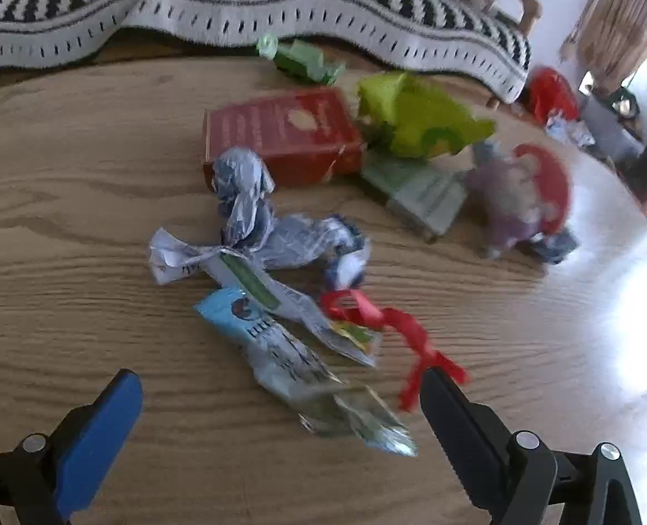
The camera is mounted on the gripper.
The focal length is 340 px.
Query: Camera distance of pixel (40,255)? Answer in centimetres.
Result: It's roughly 13.9 centimetres from the lens.
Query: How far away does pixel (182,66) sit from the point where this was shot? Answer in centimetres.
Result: 26.6 centimetres or so.
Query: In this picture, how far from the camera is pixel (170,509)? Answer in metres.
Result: About 0.099 metres.
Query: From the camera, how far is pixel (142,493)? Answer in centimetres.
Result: Pixel (142,493) sits about 9.9 centimetres away.
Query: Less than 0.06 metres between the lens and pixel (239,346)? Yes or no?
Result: No
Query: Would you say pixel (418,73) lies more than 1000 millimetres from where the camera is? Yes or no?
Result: No
